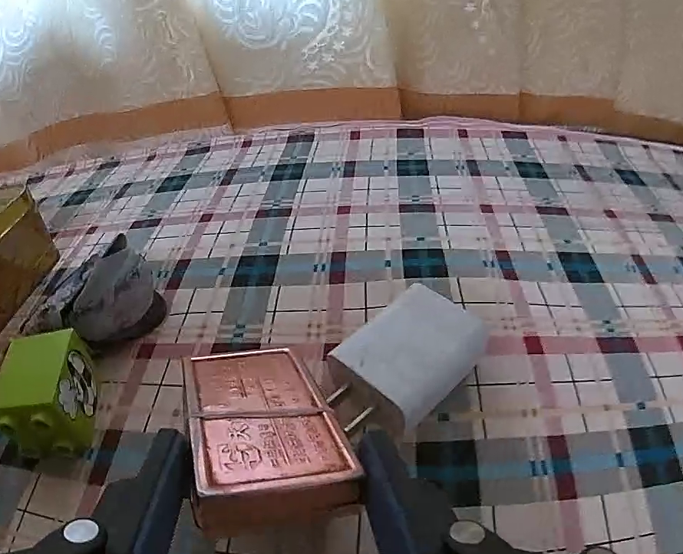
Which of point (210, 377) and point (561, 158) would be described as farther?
point (561, 158)

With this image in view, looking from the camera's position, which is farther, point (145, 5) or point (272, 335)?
point (145, 5)

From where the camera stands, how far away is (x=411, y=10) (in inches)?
12.57

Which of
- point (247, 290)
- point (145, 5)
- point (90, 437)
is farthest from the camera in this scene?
point (145, 5)

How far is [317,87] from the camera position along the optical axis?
1.187 ft

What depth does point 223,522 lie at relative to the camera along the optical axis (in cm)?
9.8

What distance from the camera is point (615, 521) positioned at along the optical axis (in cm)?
12.1

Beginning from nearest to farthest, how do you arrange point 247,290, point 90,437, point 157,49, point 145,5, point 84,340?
point 90,437 < point 84,340 < point 247,290 < point 145,5 < point 157,49

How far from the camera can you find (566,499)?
0.425ft

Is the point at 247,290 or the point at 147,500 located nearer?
the point at 147,500

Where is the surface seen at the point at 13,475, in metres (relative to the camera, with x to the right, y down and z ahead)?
(-0.127, 0.077, 0.140)

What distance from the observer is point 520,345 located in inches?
7.21

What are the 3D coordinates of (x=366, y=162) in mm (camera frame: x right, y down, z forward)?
(18, -78, 319)

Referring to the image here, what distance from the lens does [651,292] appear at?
203 millimetres

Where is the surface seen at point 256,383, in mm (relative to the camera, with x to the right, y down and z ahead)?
(-25, 31, 134)

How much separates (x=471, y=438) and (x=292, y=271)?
11.9 cm

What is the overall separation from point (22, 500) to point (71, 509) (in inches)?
0.95

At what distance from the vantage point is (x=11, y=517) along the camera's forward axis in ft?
0.411

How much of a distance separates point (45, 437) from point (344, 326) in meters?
0.128

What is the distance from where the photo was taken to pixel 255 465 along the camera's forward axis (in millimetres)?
105

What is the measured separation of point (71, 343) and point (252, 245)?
0.380ft

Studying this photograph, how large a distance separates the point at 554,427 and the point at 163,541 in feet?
0.442

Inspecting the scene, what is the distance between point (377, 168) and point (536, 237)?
0.118 metres
